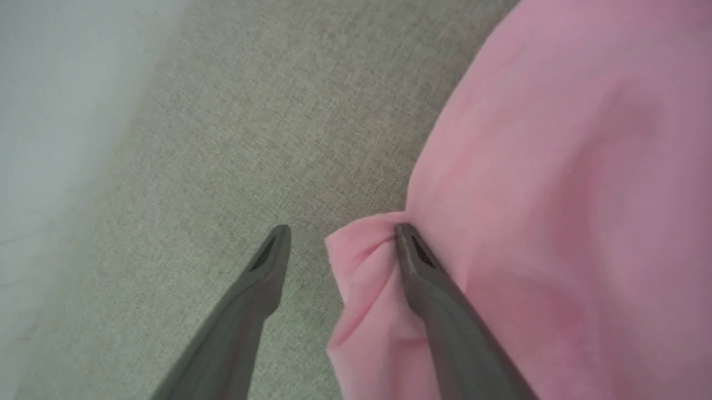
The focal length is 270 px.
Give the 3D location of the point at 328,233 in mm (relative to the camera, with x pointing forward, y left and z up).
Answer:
(111, 11, -17)

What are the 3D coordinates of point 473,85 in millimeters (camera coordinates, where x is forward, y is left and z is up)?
(93, -40, 37)

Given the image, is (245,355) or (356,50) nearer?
(245,355)

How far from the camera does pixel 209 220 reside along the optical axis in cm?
13.1

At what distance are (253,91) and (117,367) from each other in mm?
182

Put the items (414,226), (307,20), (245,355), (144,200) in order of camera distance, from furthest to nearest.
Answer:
(144,200)
(307,20)
(414,226)
(245,355)

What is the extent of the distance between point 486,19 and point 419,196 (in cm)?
6.8

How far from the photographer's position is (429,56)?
101 millimetres

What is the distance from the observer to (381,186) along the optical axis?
10.5cm

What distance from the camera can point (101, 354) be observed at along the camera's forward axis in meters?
0.160

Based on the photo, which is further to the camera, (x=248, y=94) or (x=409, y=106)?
(x=248, y=94)

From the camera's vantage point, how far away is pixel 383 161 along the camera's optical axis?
0.105 m

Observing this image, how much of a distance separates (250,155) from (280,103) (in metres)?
0.027

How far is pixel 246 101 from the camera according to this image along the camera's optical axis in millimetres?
127

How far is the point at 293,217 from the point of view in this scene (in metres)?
0.117

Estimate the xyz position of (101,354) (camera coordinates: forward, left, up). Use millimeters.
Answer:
(160, 157, -101)

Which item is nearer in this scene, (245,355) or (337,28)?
(245,355)

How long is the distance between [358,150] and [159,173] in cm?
11.2

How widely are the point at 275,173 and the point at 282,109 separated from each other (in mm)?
28

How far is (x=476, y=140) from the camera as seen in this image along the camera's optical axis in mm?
90

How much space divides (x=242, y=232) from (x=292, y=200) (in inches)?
1.20

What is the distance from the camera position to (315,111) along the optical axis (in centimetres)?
11.5

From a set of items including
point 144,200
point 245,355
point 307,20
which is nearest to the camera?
point 245,355
